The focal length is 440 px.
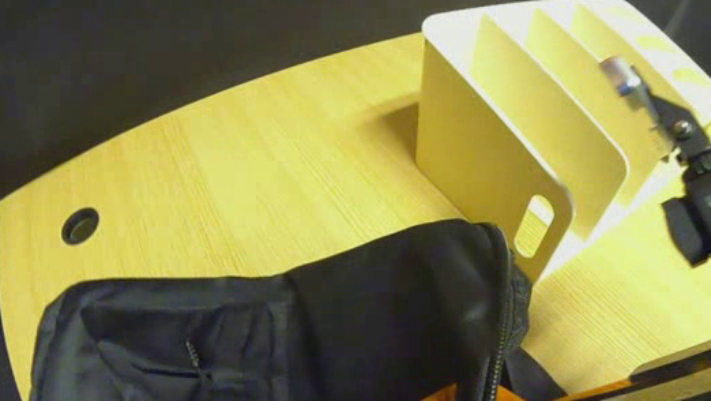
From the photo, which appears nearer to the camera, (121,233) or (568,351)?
(568,351)

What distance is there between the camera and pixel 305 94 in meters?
0.626

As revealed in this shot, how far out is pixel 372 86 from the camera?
63.7 centimetres

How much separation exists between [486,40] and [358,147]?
218 mm

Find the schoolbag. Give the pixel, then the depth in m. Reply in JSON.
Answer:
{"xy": [256, 366], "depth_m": 0.336}

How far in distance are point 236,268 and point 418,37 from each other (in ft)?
1.814

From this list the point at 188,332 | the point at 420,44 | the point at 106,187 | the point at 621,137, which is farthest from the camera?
the point at 420,44

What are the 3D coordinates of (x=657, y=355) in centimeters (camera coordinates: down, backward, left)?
(18.6, -34.8, -30.6)

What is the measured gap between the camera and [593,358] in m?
0.358

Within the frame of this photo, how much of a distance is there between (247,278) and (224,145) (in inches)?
9.83

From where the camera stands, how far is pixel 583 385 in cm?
34.0

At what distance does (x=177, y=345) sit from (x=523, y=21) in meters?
0.523

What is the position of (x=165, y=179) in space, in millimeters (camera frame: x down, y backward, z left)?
(-33, -528, 248)

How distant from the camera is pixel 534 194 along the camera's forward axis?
1.133 ft

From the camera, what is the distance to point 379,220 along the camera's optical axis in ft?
1.570

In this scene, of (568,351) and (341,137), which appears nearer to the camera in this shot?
(568,351)

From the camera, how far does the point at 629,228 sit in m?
0.462

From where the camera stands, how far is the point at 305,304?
1.181 feet
